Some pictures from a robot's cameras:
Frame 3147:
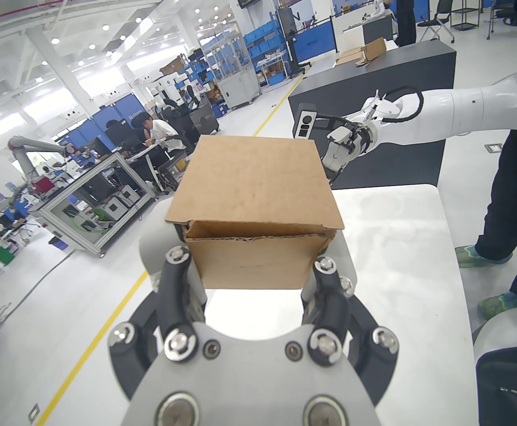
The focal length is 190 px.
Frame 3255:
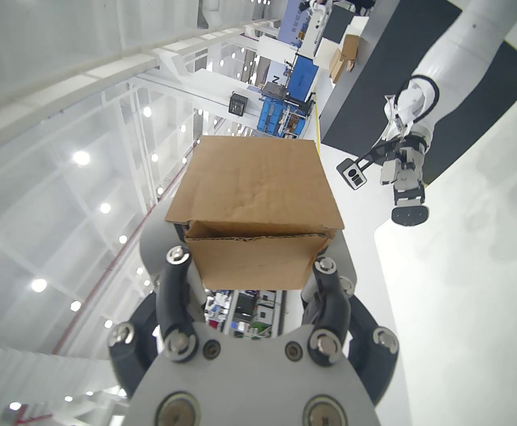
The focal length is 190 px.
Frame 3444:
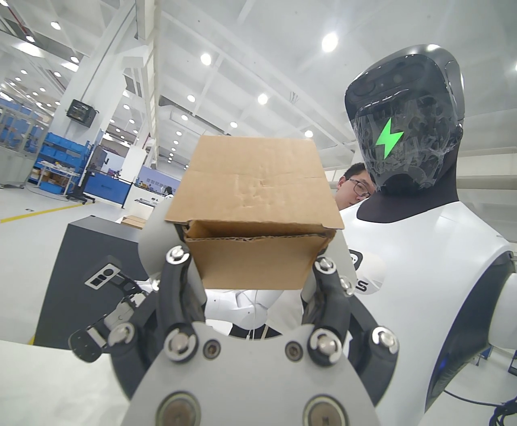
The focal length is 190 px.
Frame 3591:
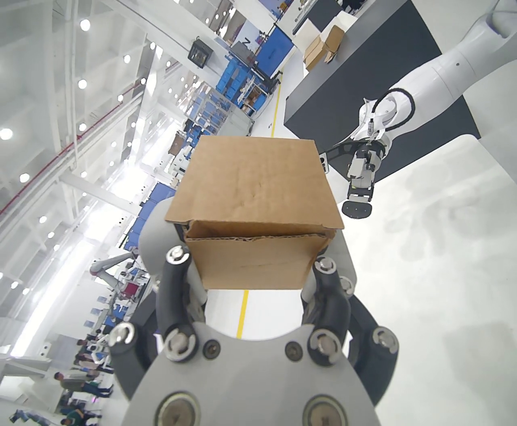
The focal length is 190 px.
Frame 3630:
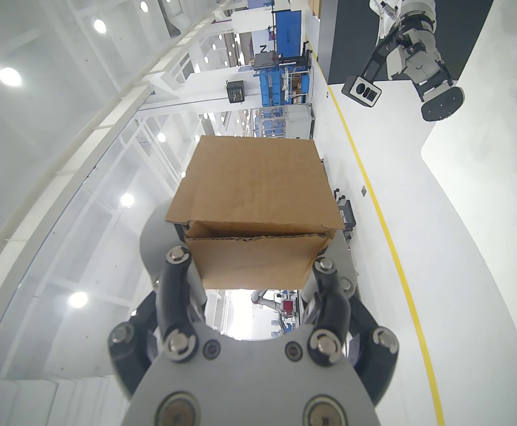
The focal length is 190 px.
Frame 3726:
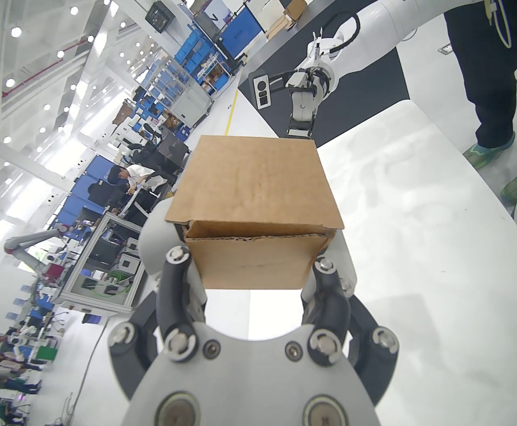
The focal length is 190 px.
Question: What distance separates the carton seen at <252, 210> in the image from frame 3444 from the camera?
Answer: Roughly 3.8 inches from the viewpoint.

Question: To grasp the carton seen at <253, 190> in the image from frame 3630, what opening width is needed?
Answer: About 3.5 inches.

